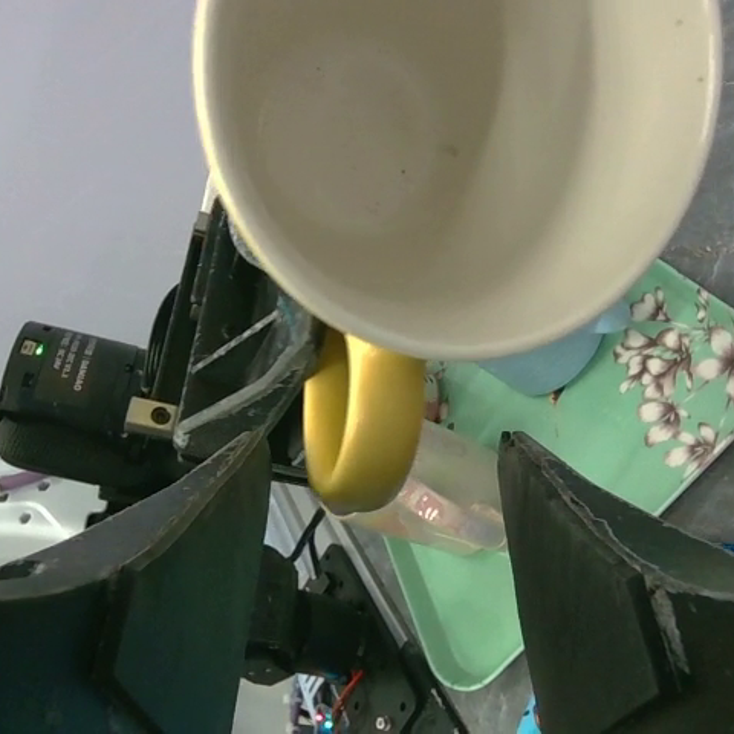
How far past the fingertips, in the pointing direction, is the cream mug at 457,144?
30 mm
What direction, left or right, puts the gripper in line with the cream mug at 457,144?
Right
